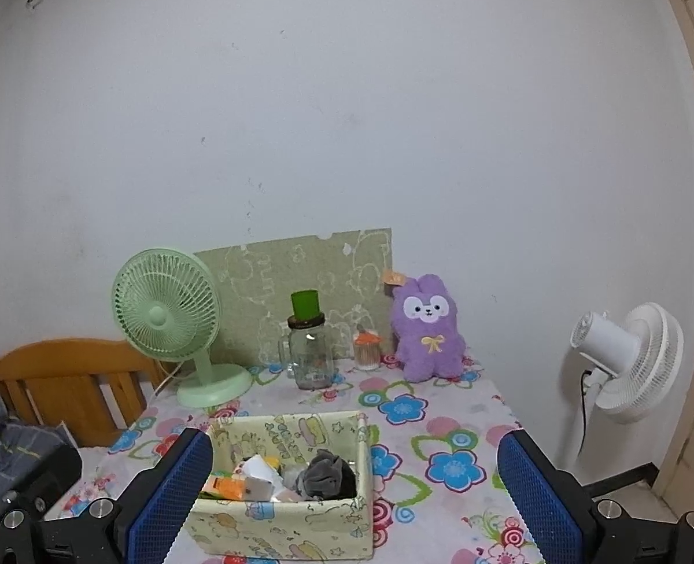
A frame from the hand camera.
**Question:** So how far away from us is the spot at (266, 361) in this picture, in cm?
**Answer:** 81.5 cm

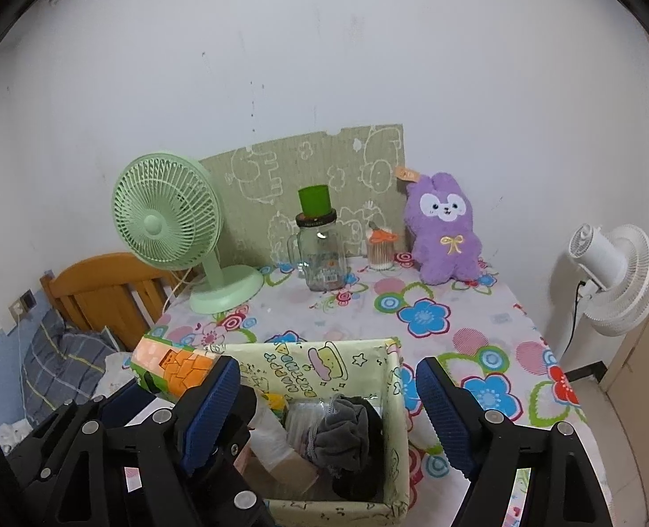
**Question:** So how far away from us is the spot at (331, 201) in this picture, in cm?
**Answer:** 57.5 cm

